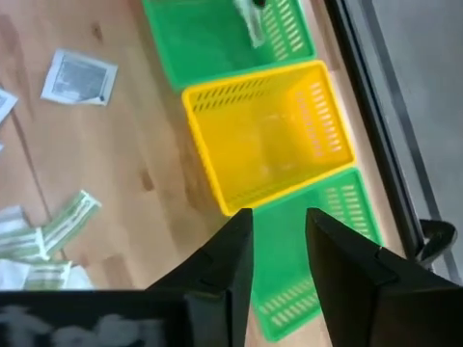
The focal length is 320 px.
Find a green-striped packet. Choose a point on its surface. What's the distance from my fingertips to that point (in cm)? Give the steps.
Where the fingertips would meet: at (287, 225), depth ≈ 10.9 cm
Green-striped packet: at (62, 229), depth ≈ 25.5 cm
Ahead = object depth − fingertip depth = 25.5 − 10.9 = 14.6 cm
Right of the fingertips ≈ -16.9 cm
Down from the fingertips ≈ 2.9 cm
Total distance = √(ahead² + right² + down²) = √(14.6² + (-16.9)² + 2.9²) = 22.5 cm
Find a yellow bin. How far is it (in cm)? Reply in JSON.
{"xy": [268, 128], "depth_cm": 34.6}
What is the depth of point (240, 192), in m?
0.321
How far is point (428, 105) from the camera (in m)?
1.782
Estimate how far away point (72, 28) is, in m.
0.277
